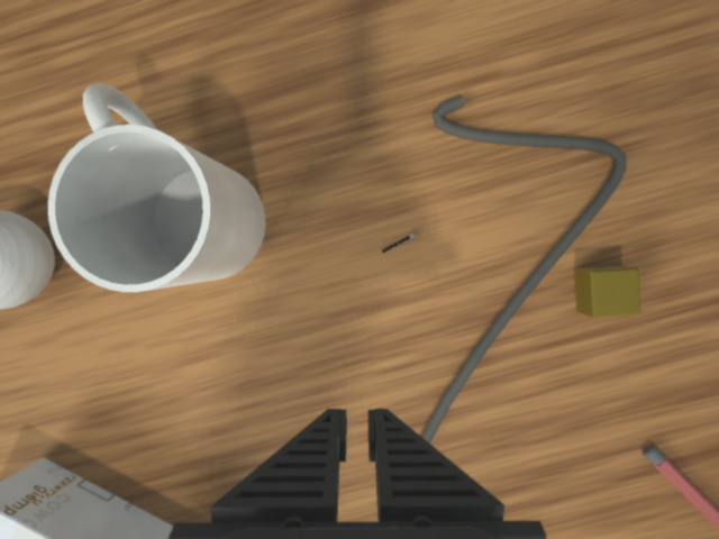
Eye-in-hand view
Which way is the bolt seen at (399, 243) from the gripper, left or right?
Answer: Right.
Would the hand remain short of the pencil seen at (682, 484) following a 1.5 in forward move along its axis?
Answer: yes
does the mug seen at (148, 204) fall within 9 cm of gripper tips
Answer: no
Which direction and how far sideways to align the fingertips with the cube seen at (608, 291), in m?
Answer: Maybe 0.13 m to the right.
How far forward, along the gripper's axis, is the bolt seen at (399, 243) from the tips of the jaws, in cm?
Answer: It's 12 cm.
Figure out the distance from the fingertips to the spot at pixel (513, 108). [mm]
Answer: It's 203 mm.
